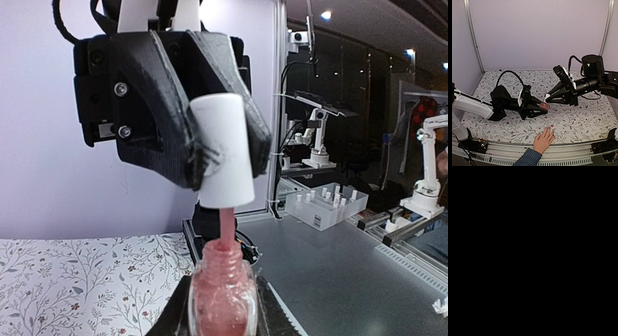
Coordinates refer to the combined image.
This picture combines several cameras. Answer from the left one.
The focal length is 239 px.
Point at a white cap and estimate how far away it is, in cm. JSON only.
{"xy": [222, 150], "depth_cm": 6.4}
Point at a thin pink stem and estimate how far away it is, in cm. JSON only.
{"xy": [225, 224], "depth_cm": 7.4}
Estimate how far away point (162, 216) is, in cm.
68.1
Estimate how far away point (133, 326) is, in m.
0.325
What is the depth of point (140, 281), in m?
0.441
